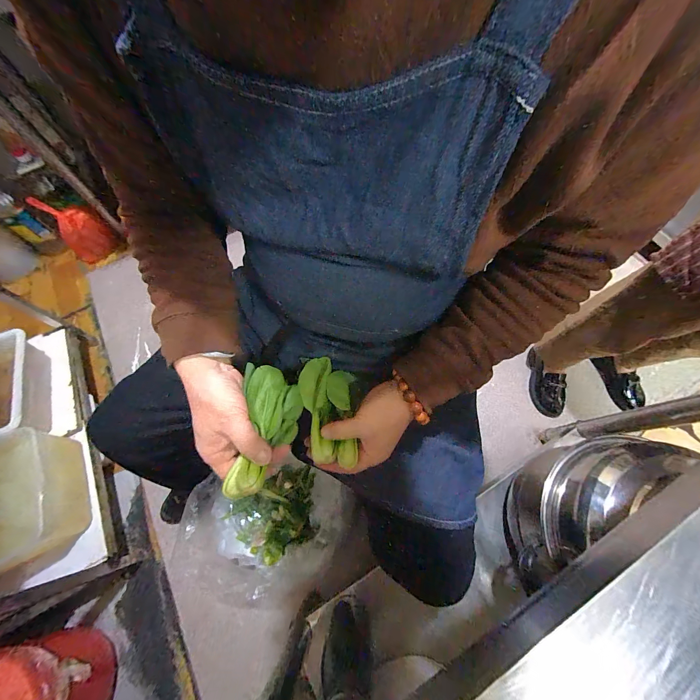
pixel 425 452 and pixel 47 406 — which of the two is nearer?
pixel 425 452

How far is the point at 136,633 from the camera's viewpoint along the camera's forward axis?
0.779 metres

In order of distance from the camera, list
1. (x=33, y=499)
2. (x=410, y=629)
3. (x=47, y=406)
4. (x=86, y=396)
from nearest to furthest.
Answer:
1. (x=410, y=629)
2. (x=33, y=499)
3. (x=47, y=406)
4. (x=86, y=396)

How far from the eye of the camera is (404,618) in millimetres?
671

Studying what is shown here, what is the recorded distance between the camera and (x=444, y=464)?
0.412 metres

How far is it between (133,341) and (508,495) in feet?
4.388

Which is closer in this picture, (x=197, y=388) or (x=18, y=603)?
(x=197, y=388)

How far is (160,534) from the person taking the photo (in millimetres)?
882

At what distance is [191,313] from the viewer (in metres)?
0.338

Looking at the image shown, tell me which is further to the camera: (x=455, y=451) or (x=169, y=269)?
(x=455, y=451)

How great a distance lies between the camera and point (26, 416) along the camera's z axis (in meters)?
0.777

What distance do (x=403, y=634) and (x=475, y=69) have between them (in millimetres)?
912

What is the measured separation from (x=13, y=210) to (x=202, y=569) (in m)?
1.583

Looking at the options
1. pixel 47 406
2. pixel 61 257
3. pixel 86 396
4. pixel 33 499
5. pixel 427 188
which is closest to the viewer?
pixel 427 188

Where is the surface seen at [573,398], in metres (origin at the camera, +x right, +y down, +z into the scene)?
(0.783, 0.170, 1.044)

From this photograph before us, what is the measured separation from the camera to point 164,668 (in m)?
0.747

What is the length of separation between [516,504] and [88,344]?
4.723ft

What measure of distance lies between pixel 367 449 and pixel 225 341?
0.720ft

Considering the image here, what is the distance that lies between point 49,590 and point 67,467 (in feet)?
0.917

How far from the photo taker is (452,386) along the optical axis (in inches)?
13.60

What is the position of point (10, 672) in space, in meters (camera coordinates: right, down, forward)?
(-0.614, 0.583, 0.539)

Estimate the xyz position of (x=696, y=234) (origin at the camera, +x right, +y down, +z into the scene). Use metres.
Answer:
(0.560, -0.187, 0.481)

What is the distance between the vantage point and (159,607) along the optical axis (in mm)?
809
